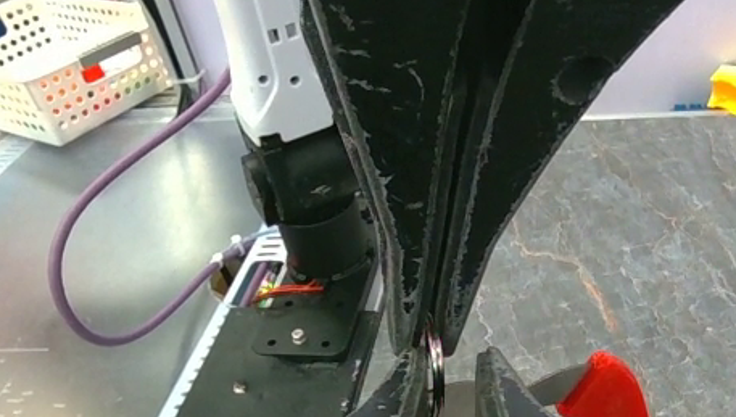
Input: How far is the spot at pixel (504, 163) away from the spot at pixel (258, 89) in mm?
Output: 339 mm
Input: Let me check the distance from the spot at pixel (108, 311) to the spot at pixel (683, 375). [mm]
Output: 440 mm
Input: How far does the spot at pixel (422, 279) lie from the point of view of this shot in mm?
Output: 128 mm
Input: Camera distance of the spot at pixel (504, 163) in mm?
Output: 107 mm
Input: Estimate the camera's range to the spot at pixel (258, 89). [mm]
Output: 430 mm
